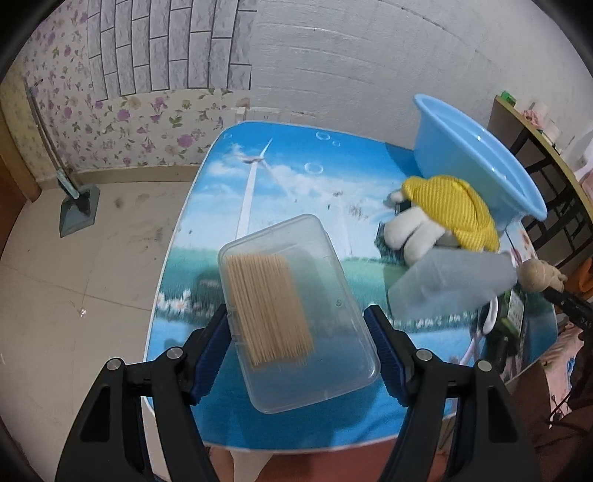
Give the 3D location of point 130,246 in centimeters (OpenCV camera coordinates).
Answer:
(-65.4, -0.6, 71.5)

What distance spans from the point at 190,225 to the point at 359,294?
14.7 cm

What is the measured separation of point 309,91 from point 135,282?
876 millimetres

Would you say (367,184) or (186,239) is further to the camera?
(367,184)

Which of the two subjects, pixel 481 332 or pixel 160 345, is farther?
pixel 481 332

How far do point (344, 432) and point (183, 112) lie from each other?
912 mm

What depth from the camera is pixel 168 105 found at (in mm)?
595

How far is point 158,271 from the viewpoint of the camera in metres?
0.69

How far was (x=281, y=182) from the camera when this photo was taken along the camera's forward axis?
218mm

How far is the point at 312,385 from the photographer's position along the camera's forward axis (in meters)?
0.08

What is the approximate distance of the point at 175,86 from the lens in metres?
0.54

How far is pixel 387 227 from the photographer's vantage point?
0.596 feet

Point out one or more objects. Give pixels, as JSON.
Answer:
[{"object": "clear toothpick box", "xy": [297, 312]}]

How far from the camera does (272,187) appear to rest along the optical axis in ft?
0.70

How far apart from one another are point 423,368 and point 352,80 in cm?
76.5

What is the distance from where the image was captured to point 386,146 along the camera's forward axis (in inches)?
11.88

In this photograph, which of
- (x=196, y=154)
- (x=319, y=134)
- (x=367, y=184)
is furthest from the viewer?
(x=196, y=154)

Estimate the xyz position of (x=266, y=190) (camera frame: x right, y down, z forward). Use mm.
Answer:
(-30, -55, 210)
